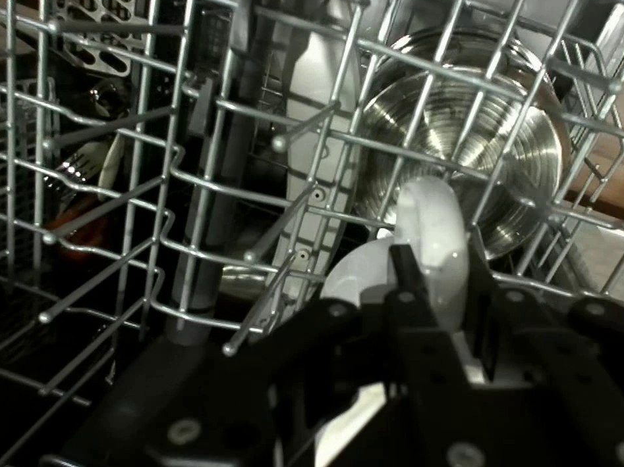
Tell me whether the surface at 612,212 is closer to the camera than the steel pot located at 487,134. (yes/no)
No.
